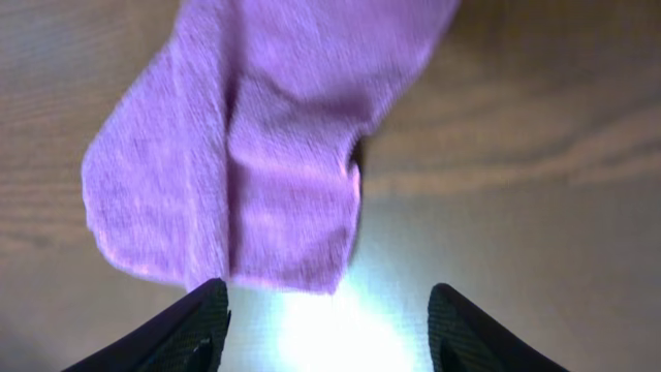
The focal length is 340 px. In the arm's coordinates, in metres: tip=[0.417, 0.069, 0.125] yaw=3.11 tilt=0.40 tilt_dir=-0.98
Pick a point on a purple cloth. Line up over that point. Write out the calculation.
Purple cloth: pixel (221, 177)
Going straight down, the gripper lands at: (376, 215)
Gap right in the image ≈ -0.099 m
Gap up in the image ≈ 0.026 m
Image right, in the arm's axes = (cos(yaw), sin(yaw)) = (cos(3.11), sin(3.11)) = (-1.000, 0.032)
Image up, in the arm's axes = (-sin(yaw), cos(yaw)) = (-0.032, -1.000)
Move = gap right × image right + gap up × image up = -0.099 × (-1.000, 0.032) + 0.026 × (-0.032, -1.000) = (0.098, -0.029) m
Target = tip + move = (0.417, 0.069) + (0.098, -0.029) = (0.515, 0.040) m
Length of the move = √(0.098² + (-0.029)²) = 0.102 m
Lined up before the move (within 0.02 m)? 0.102 ≥ 0.02, so no
